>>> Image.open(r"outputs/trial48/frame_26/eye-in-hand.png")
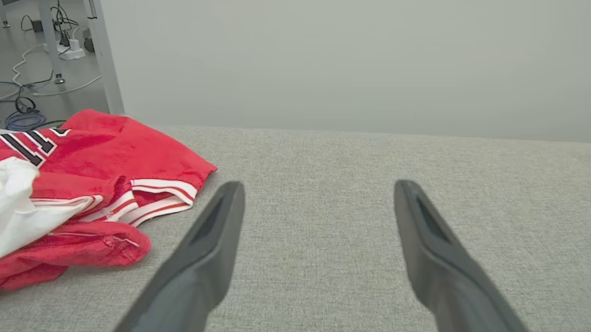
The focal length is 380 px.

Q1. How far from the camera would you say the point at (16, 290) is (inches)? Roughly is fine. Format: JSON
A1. {"value_in": 10}

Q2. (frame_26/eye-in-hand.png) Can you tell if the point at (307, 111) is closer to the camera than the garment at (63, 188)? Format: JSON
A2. {"value": false}

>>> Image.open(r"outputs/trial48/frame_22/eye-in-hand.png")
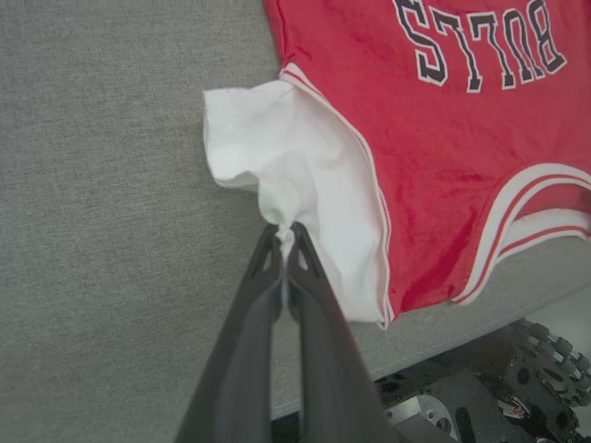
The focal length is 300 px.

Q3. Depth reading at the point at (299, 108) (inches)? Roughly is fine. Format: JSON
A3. {"value_in": 6}

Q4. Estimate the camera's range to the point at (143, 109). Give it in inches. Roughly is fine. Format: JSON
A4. {"value_in": 6}

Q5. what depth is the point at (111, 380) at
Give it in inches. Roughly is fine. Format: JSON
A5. {"value_in": 6}

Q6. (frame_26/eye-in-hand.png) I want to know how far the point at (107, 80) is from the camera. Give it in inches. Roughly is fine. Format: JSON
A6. {"value_in": 28}

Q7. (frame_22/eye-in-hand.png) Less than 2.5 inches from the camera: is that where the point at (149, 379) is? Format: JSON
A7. {"value": false}

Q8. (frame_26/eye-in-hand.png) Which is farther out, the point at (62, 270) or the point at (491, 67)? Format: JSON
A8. {"value": "point at (491, 67)"}

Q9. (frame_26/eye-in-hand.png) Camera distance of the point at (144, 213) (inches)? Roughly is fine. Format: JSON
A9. {"value_in": 12}

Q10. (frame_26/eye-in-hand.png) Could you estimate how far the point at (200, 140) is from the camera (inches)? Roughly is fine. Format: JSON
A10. {"value_in": 17}

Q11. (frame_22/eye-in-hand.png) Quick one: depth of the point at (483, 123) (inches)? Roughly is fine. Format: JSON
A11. {"value_in": 9}

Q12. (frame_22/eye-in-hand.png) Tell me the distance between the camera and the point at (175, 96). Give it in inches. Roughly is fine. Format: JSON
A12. {"value_in": 6}

